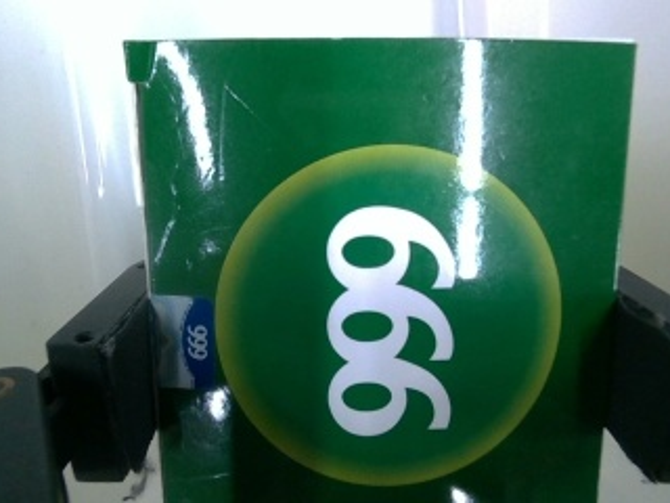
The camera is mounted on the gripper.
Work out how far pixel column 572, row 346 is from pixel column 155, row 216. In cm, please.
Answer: 7.3
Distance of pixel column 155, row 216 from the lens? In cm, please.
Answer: 7.4
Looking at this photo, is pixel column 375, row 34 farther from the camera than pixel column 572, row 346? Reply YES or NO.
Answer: YES
